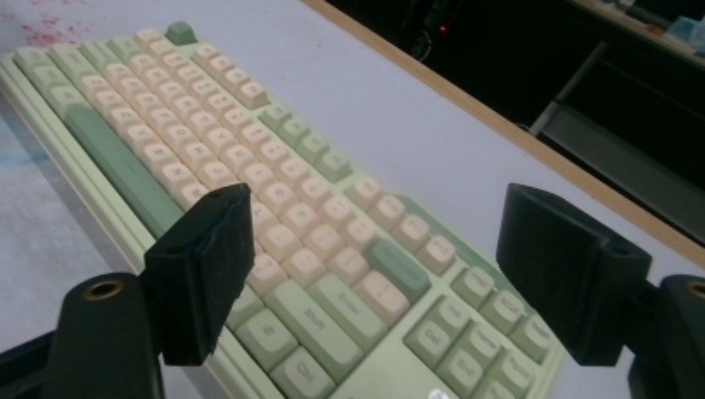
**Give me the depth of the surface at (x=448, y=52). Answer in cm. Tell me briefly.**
About 179.0 centimetres.

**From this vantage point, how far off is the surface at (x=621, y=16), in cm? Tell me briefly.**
It's 124.8 centimetres away.

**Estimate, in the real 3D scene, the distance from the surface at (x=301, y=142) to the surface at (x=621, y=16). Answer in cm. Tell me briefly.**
About 147.8 centimetres apart.

